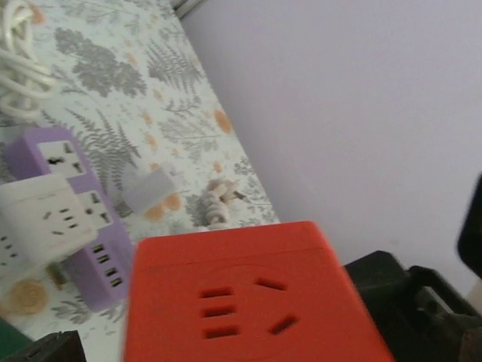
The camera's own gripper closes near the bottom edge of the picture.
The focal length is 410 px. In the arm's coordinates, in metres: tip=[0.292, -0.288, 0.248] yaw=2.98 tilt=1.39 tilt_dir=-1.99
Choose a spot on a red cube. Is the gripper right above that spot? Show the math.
Red cube: pixel (258, 355)
Where the gripper would land: (269, 352)
Offset right in the picture ≈ -0.009 m
Offset up in the picture ≈ -0.006 m
Picture right, in the arm's axes = (cos(yaw), sin(yaw)) = (cos(2.98), sin(2.98)) = (-0.987, 0.161)
Picture up, in the arm's axes = (-sin(yaw), cos(yaw)) = (-0.161, -0.987)
Move = offset right × picture right + offset up × picture up = -0.009 × (-0.987, 0.161) + (-0.006) × (-0.161, -0.987) = (0.010, 0.004) m
Target = tip + move = (0.292, -0.288) + (0.010, 0.004) = (0.302, -0.284) m
Distance to move = √(0.010² + 0.004²) = 0.011 m
Lined up (within 0.02 m)? 0.011 < 0.02, so yes
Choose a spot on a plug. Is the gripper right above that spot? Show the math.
Plug: pixel (30, 225)
Where the gripper would land: (269, 352)
Offset right in the picture ≈ -0.014 m
Offset up in the picture ≈ 0.135 m
Picture right, in the arm's axes = (cos(yaw), sin(yaw)) = (cos(2.98), sin(2.98)) = (-0.987, 0.161)
Picture up, in the arm's axes = (-sin(yaw), cos(yaw)) = (-0.161, -0.987)
Move = offset right × picture right + offset up × picture up = -0.014 × (-0.987, 0.161) + 0.135 × (-0.161, -0.987) = (-0.008, -0.135) m
Target = tip + move = (0.292, -0.288) + (-0.008, -0.135) = (0.284, -0.423) m
Distance to move = √((-0.008)² + (-0.135)²) = 0.135 m
Lined up (within 0.02 m)? 0.135 ≥ 0.02, so no
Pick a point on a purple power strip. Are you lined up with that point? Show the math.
Purple power strip: pixel (43, 152)
Where the gripper would land: (269, 352)
Offset right in the picture ≈ -0.028 m
Offset up in the picture ≈ 0.220 m
Picture right, in the arm's axes = (cos(yaw), sin(yaw)) = (cos(2.98), sin(2.98)) = (-0.987, 0.161)
Picture up, in the arm's axes = (-sin(yaw), cos(yaw)) = (-0.161, -0.987)
Move = offset right × picture right + offset up × picture up = -0.028 × (-0.987, 0.161) + 0.220 × (-0.161, -0.987) = (-0.008, -0.222) m
Target = tip + move = (0.292, -0.288) + (-0.008, -0.222) = (0.284, -0.510) m
Distance to move = √((-0.008)² + (-0.222)²) = 0.222 m
Lined up (within 0.02 m)? 0.222 ≥ 0.02, so no
